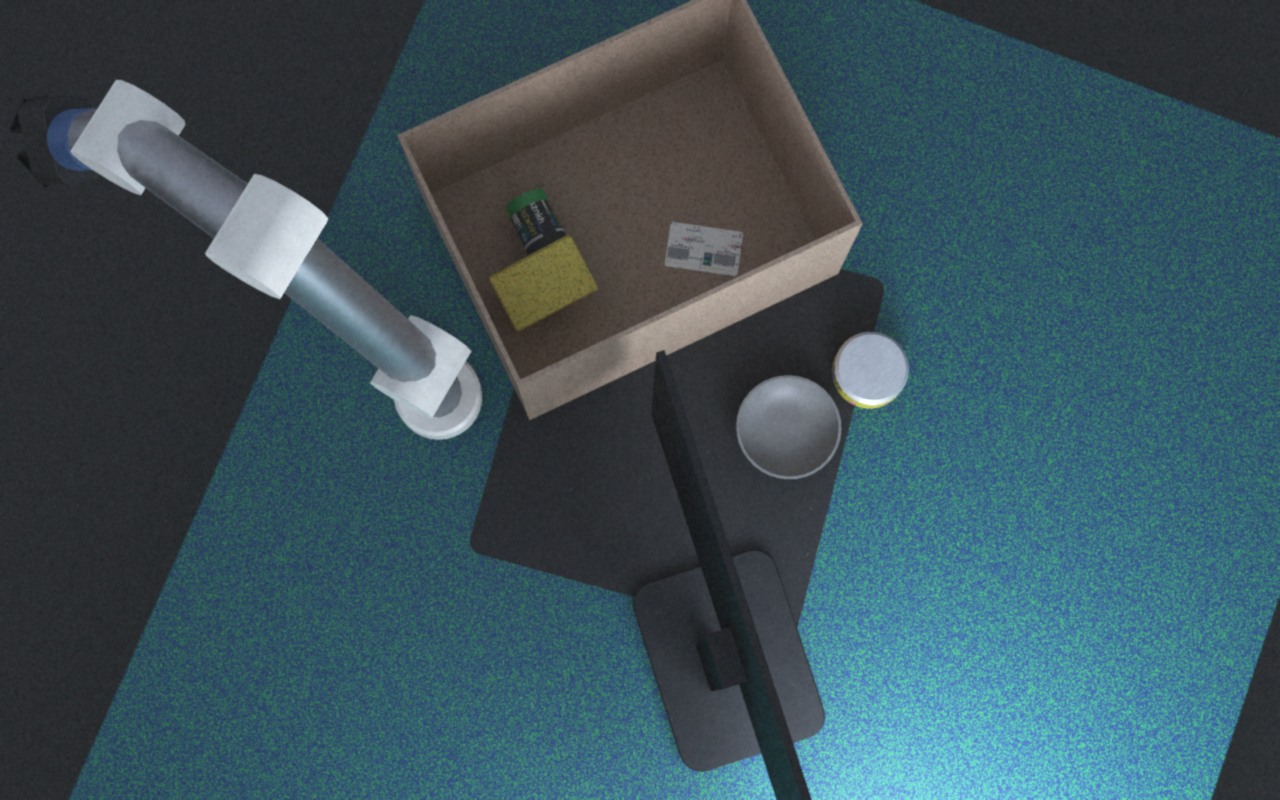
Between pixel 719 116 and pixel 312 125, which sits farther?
pixel 312 125

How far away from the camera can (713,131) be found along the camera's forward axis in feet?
6.852

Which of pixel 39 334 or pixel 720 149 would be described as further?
pixel 39 334

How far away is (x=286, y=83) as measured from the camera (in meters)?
2.806

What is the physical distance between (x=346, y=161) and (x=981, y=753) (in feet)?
4.618

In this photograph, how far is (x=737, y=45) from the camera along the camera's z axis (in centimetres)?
199.8

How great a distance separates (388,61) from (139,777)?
51.02 inches

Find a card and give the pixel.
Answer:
(703,249)

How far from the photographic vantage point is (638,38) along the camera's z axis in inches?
75.00

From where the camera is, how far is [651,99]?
2.095 m

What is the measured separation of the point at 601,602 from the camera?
1997 mm

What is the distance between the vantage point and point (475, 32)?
6.928 ft

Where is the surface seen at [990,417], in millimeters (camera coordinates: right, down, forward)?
(406, 20, 2036)

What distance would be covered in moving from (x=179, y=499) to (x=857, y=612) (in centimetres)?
118.2

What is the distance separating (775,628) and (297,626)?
1.774 ft

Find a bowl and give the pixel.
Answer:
[788, 427]

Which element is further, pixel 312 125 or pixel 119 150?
pixel 312 125

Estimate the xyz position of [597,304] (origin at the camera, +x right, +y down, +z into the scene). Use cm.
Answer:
(-5.0, -11.2, 205.2)

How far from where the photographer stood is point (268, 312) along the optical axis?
2742 millimetres
